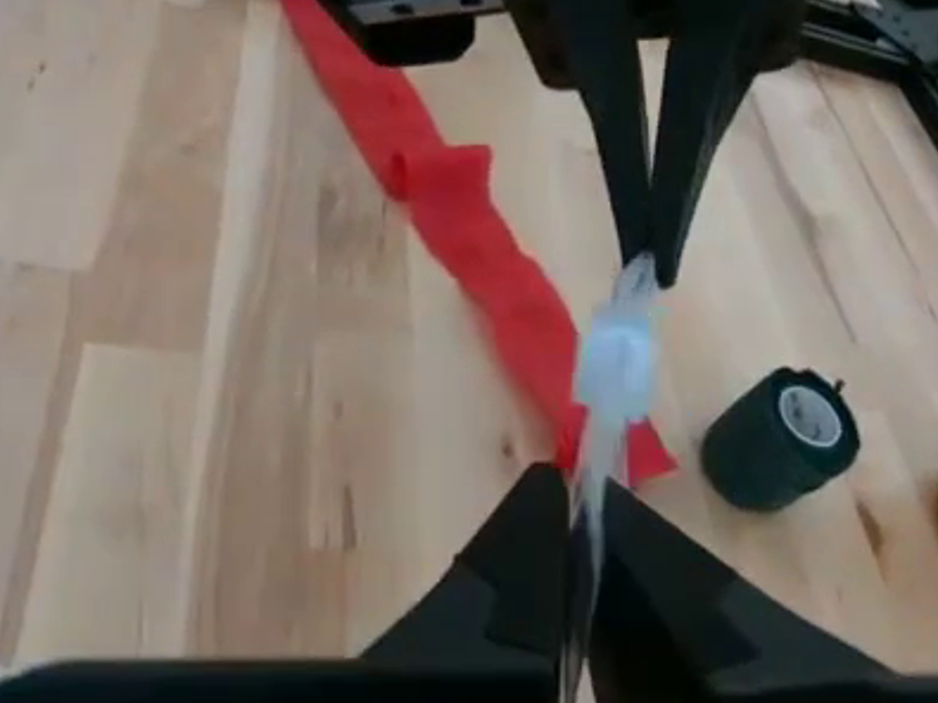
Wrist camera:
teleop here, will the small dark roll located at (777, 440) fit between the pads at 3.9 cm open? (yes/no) no
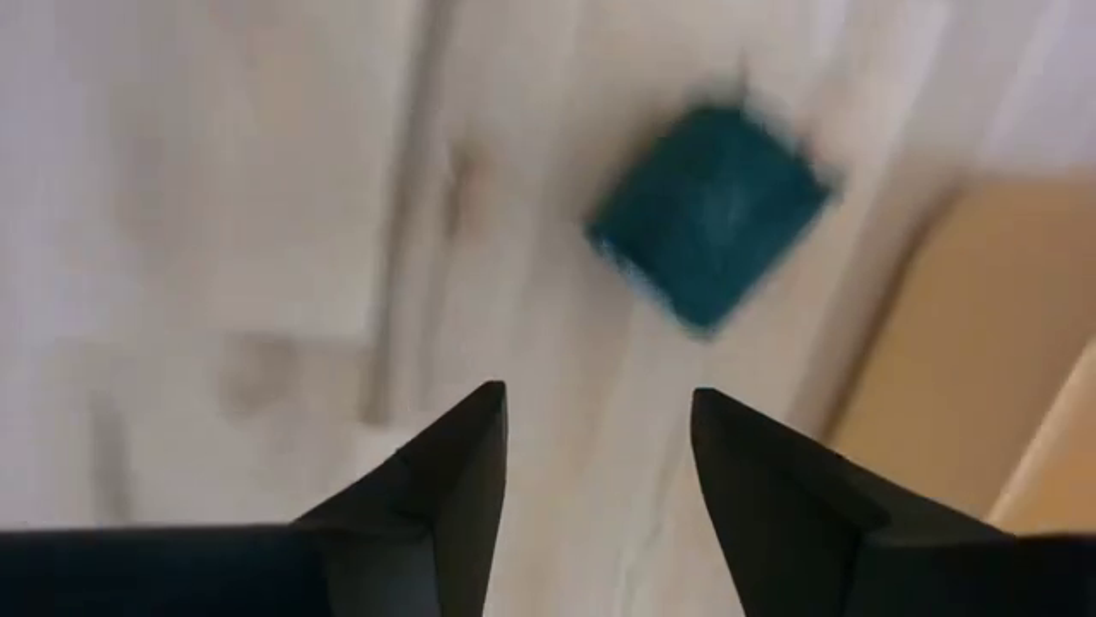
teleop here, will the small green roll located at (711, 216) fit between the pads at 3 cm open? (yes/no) no
